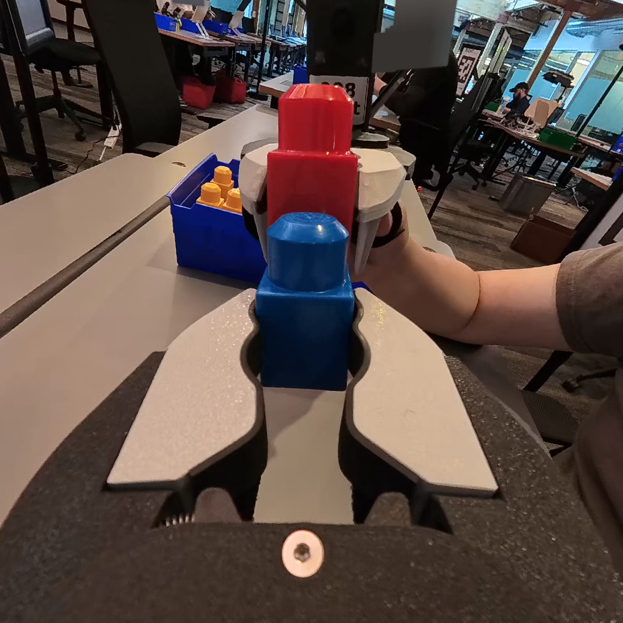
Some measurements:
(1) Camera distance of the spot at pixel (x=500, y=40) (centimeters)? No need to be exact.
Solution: Around 460 cm
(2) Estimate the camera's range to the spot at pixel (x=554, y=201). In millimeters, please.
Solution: Around 4859 mm
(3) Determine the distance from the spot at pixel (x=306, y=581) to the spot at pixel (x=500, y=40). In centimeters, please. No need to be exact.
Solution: Around 633 cm
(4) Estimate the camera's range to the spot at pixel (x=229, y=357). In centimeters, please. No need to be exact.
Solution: Around 9 cm
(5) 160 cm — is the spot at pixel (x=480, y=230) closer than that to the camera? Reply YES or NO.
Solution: NO
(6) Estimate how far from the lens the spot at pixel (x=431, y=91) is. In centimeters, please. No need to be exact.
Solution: Around 197 cm
